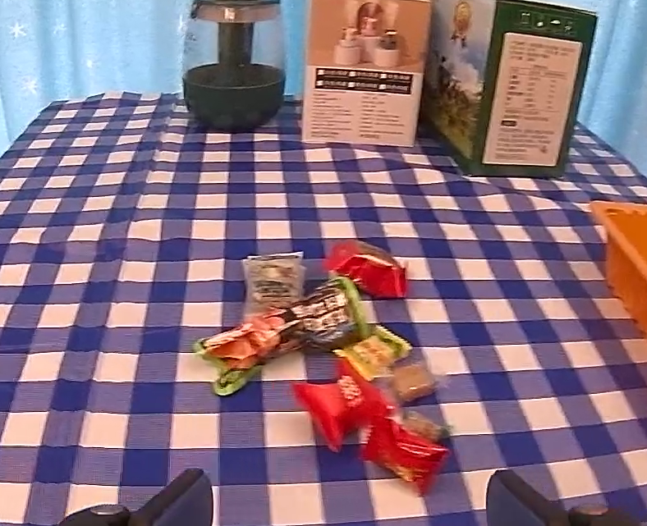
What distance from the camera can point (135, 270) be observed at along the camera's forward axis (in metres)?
0.476

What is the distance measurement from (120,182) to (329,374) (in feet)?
1.076

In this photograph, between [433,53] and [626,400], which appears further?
[433,53]

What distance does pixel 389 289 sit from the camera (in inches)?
18.10

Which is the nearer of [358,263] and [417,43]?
[358,263]

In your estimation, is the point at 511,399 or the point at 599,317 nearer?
the point at 511,399

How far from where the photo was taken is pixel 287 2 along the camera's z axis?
0.908 m

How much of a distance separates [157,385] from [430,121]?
20.25 inches

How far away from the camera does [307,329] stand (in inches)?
15.64

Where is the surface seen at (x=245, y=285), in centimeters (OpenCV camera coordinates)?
(-5.9, 1.7, 46.7)

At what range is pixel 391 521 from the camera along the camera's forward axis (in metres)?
0.306

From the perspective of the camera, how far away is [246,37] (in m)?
0.700

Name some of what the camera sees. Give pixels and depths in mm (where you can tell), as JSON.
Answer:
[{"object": "white box", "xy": [364, 59], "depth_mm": 660}, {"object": "green box", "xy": [503, 69], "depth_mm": 595}, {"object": "dark glass jar", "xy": [235, 59]}]

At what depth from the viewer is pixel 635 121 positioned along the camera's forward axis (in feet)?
3.109

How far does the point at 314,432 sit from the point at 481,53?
433 millimetres

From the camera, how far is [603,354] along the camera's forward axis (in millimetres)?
429

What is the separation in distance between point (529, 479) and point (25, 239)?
1.471 feet

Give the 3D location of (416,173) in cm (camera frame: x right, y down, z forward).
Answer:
(9.8, -9.6, 64.6)
